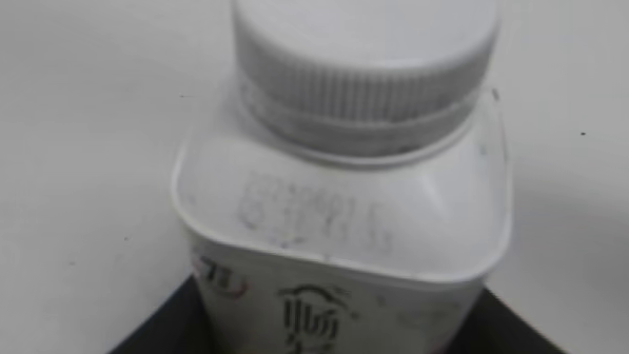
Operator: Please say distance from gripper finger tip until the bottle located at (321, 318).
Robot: around 43 millimetres
